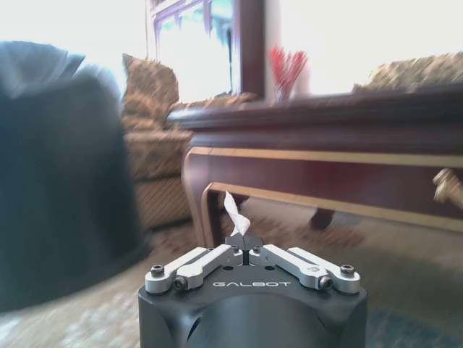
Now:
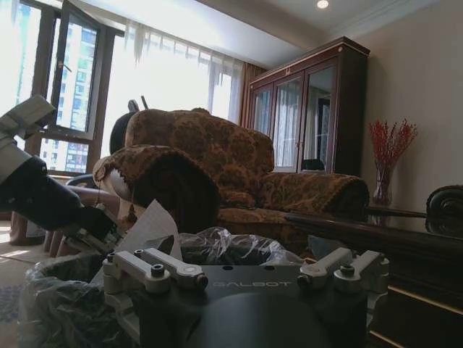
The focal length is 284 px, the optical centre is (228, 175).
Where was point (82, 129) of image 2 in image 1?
out of view
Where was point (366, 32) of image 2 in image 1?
out of view
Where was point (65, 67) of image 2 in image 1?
out of view
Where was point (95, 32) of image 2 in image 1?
out of view
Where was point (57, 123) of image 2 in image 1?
out of view
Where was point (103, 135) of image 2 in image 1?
out of view
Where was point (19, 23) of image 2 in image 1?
out of view
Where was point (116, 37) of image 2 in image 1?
out of view
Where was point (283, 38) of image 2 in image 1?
out of view
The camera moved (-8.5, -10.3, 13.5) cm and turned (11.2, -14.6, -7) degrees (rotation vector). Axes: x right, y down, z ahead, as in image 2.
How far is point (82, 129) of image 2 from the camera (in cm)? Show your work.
In image 1: out of view, so can't triangulate
Estimated depth ≈ 305.3 cm
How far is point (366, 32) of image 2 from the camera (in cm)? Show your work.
In image 1: out of view, so can't triangulate
Estimated depth ≈ 286.9 cm
